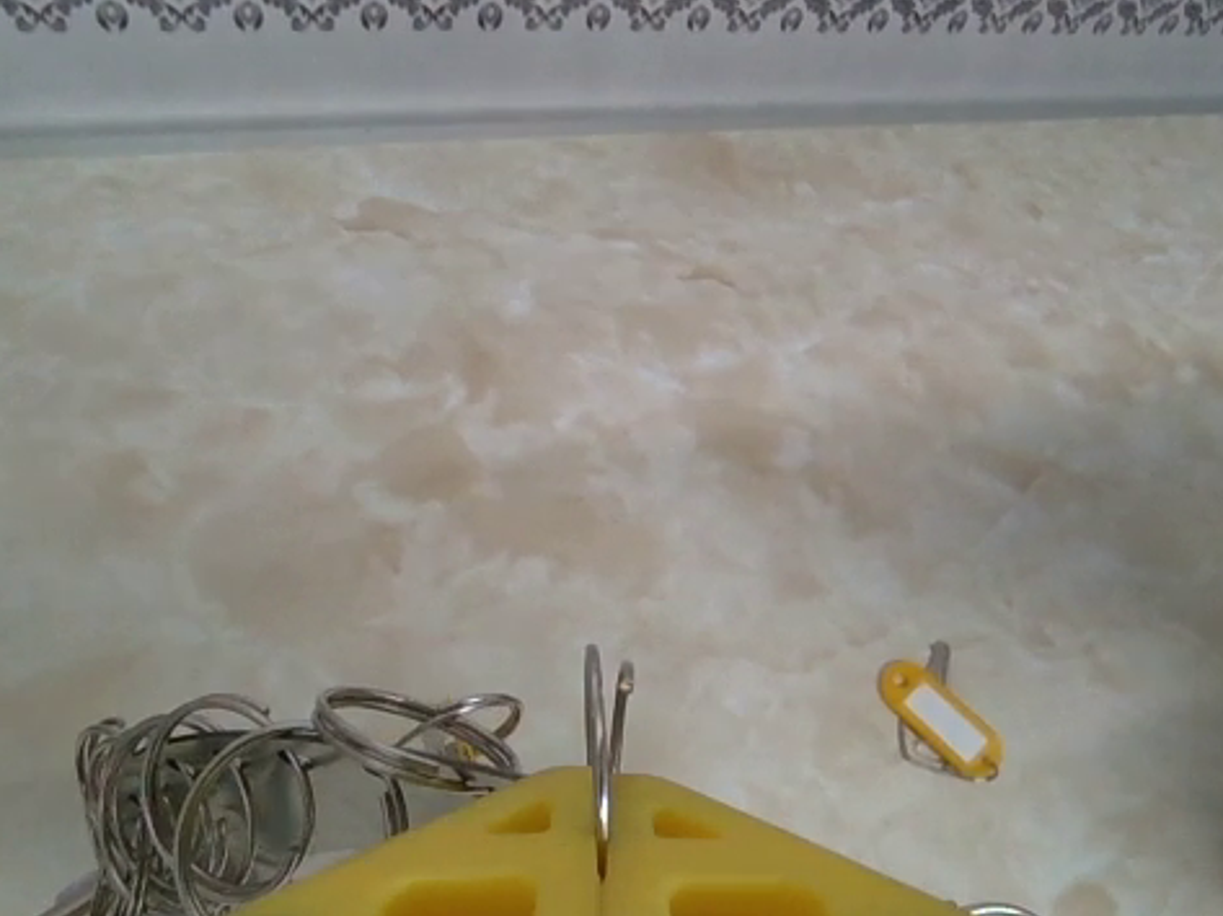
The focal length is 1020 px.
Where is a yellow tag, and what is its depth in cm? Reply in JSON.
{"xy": [970, 749], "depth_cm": 36.1}
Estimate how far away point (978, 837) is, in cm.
34.2
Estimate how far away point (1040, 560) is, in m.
0.423
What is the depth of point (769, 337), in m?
0.475
